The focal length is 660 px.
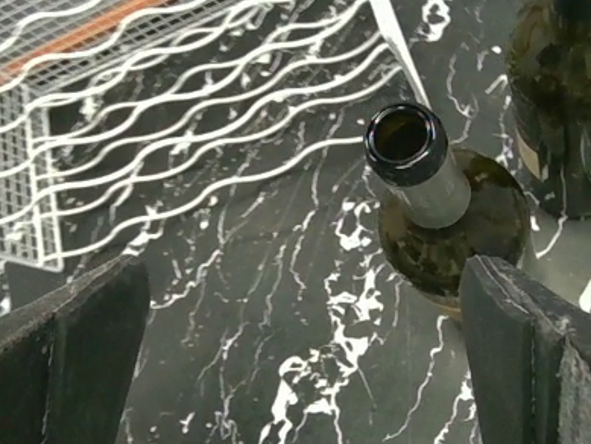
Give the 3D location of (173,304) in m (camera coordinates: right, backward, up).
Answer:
(-0.102, -0.574, -0.070)

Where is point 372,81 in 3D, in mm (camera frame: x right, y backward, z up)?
(67, -558, 121)

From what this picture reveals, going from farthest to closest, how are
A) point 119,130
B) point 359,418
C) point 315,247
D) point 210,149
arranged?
point 119,130 > point 210,149 > point 315,247 > point 359,418

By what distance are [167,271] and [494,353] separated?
488mm

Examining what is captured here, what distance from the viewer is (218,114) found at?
609 millimetres

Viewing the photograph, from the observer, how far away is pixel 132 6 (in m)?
0.631

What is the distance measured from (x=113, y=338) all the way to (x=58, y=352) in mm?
26

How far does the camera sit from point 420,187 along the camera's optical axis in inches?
8.94

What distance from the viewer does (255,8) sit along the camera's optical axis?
0.624 m

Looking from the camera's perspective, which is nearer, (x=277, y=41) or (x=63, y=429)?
(x=63, y=429)

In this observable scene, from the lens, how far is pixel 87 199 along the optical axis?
639 millimetres

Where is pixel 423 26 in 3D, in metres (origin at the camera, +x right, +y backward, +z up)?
(0.110, -0.555, 0.168)

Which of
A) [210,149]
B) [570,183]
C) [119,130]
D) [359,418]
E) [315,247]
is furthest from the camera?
[119,130]

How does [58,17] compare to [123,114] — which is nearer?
[58,17]

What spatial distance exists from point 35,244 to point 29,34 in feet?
0.636

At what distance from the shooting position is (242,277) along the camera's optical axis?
1.826 ft

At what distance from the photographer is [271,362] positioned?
52.8 centimetres

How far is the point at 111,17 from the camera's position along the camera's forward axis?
62.4cm

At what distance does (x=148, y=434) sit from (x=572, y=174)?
387mm

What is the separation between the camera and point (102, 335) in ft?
0.404

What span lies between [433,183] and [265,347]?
1.097 ft

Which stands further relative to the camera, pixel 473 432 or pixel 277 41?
pixel 277 41

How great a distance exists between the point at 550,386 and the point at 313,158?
0.476 metres
